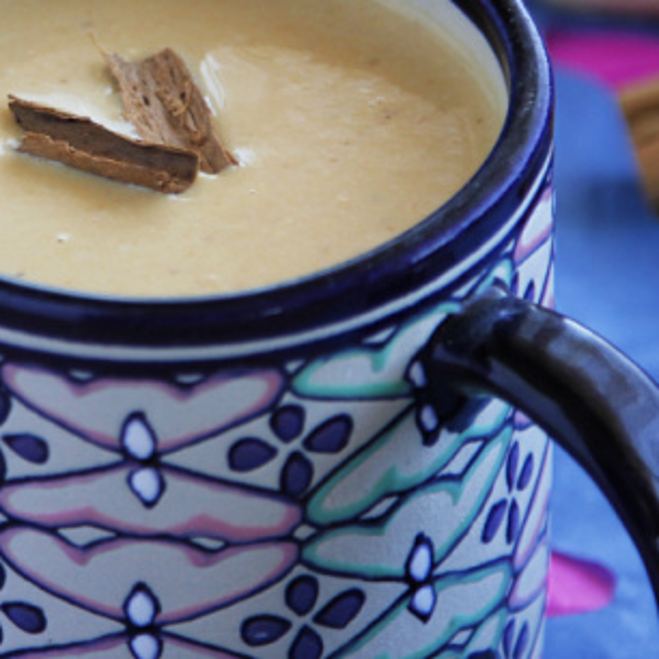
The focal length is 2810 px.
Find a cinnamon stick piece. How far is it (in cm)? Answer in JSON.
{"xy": [102, 149], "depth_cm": 32.0}
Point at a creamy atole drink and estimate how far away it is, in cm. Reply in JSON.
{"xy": [259, 69], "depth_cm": 33.9}
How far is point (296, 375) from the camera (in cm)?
28.5
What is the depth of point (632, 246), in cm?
45.4
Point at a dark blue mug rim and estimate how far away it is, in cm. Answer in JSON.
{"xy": [207, 311], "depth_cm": 28.1}
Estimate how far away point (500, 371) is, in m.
0.286
